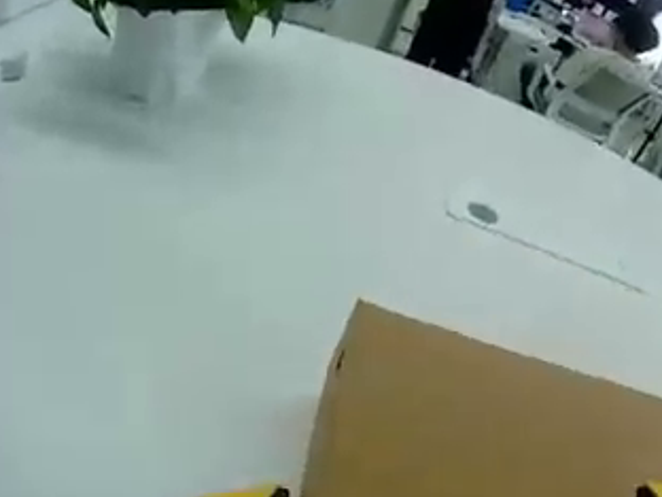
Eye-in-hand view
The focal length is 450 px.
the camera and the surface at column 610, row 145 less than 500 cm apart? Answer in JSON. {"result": true}
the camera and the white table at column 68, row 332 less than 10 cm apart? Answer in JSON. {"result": false}
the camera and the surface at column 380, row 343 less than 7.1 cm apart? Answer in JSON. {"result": false}
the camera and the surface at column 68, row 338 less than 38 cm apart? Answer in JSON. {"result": true}
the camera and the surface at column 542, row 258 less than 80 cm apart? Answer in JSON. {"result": true}
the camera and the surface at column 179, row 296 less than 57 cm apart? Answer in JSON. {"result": true}
